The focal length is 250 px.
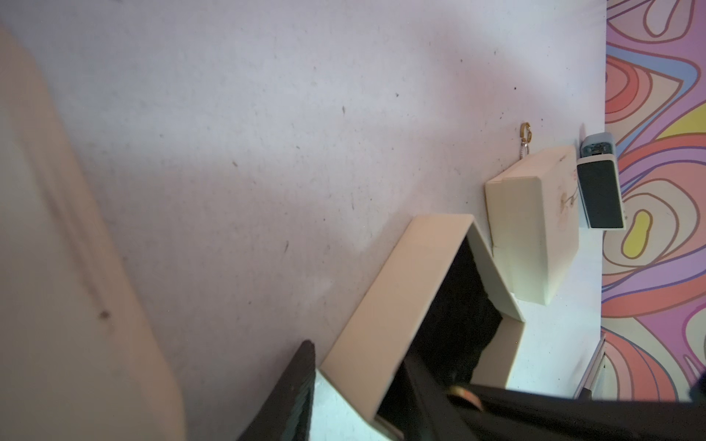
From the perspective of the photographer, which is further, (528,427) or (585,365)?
(585,365)

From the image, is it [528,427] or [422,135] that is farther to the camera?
[422,135]

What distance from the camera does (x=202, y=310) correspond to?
7.5 cm

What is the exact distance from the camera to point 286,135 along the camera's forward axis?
0.089 meters

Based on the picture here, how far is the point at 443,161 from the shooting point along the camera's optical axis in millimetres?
148

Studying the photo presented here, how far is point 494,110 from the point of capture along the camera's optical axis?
18.8 centimetres

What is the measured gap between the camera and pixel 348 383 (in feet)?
0.299

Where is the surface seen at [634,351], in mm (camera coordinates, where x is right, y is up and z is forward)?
(582, -260, 510)

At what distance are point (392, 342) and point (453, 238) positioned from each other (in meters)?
0.049

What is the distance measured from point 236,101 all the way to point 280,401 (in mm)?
83

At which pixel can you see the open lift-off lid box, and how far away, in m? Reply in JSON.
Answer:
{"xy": [385, 305], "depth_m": 0.105}

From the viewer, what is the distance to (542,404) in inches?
2.78

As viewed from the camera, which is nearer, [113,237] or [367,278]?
[113,237]

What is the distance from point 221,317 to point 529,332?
0.290 m

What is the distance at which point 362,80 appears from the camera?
0.356 ft

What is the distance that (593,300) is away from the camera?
44.9cm

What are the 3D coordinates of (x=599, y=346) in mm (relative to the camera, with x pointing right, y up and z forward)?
(507, -251, 508)

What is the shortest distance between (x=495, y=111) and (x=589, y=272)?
416 millimetres
